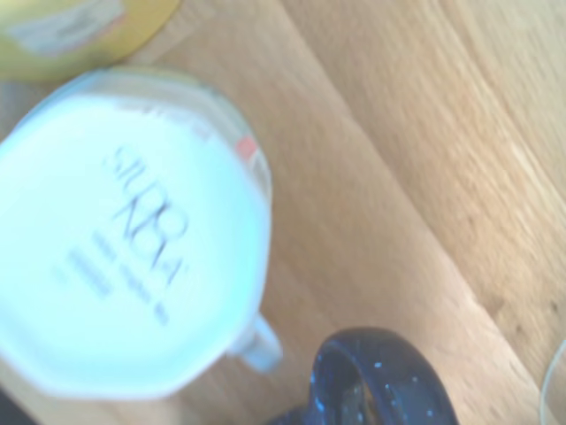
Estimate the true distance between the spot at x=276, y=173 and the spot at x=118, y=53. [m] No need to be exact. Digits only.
0.06
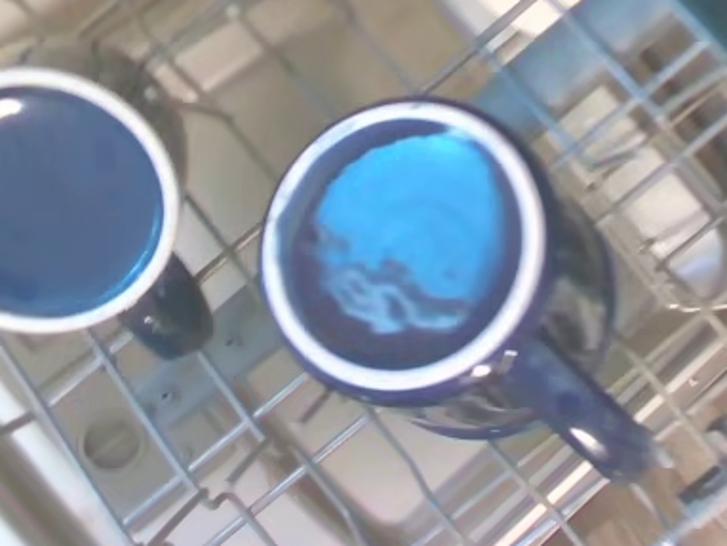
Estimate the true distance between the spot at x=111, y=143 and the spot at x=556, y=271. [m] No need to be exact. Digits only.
0.15
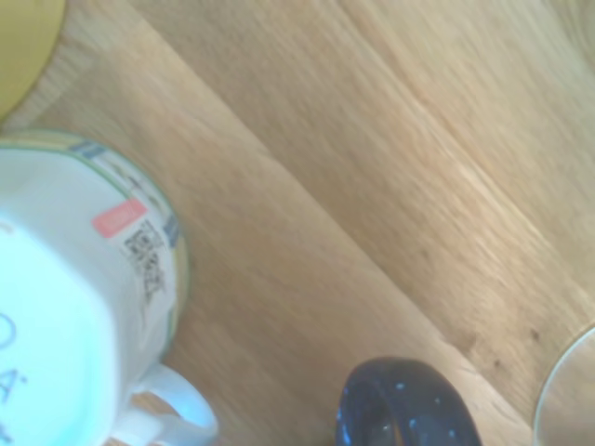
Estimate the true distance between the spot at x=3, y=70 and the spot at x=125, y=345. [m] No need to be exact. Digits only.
0.09
